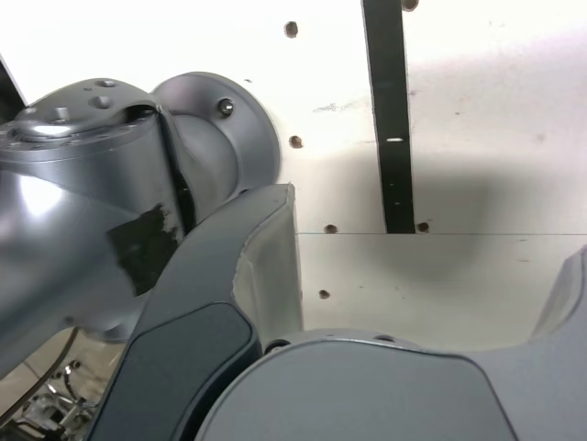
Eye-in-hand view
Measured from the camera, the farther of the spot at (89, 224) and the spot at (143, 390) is the spot at (89, 224).
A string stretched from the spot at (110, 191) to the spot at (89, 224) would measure 1.6 cm.
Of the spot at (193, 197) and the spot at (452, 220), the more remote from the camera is the spot at (452, 220).
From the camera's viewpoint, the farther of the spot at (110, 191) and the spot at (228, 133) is the spot at (228, 133).
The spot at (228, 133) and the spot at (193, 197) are 6.0 cm apart.
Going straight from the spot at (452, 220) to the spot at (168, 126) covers 18.2 cm.
